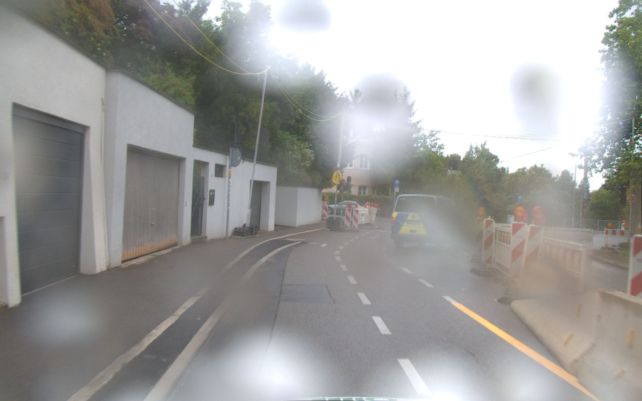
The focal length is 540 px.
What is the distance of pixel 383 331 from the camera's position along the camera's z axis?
21.5 ft

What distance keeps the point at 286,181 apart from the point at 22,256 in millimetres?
21306

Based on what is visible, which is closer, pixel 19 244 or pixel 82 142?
pixel 19 244

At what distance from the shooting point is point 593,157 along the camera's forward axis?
101 ft

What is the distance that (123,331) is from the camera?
583 centimetres

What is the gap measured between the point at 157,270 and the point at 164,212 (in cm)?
290

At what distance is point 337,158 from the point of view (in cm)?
3328

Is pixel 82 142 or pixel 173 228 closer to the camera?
pixel 82 142

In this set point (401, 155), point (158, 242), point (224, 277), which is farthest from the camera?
point (401, 155)

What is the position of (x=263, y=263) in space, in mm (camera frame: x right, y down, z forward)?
(-1461, 1462, 12550)

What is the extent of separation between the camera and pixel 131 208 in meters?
11.1

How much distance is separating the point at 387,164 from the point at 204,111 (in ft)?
115

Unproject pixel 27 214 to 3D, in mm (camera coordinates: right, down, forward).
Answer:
(-4093, 219, 7411)

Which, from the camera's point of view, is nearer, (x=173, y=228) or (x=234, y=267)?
(x=234, y=267)

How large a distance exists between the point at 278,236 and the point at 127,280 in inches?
495

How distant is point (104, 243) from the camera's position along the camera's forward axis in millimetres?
9683

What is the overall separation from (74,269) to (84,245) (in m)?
0.43

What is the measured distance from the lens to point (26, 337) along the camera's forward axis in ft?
17.6

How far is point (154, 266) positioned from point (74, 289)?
9.20 ft

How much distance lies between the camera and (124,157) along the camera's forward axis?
1021 cm

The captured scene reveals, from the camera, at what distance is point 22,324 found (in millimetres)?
5821

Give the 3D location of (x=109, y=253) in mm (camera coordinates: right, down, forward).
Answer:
(-3959, 973, 9862)

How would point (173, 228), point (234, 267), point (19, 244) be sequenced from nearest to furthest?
point (19, 244) → point (234, 267) → point (173, 228)
